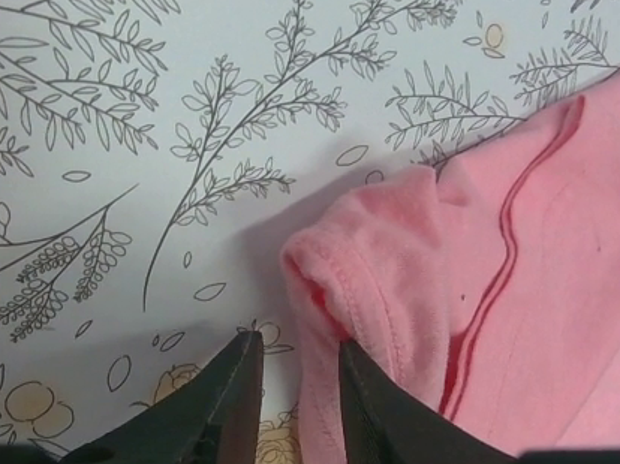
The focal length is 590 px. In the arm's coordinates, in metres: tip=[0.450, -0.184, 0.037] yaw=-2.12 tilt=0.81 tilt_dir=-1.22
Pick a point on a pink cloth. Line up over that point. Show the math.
Pink cloth: at (580, 289)
Where the gripper would land: (286, 341)
Gap right in the image ≈ 0.122 m
Gap up in the image ≈ -0.005 m (measured parallel to the ground, though from here the point appears above the landing spot)
Image right, in the arm's axes = (cos(yaw), sin(yaw)) = (cos(-2.12), sin(-2.12)) = (-0.522, -0.853)
Image up, in the arm's axes = (-sin(yaw), cos(yaw)) = (0.853, -0.522)
Move = gap right × image right + gap up × image up = 0.122 × (-0.522, -0.853) + (-0.005) × (0.853, -0.522) = (-0.068, -0.101) m
New position = tip + move = (0.450, -0.184) + (-0.068, -0.101) = (0.382, -0.285) m
Distance to move = √((-0.068)² + (-0.101)²) = 0.122 m
Lined up already (within 0.02 m)? 0.122 ≥ 0.02, so no
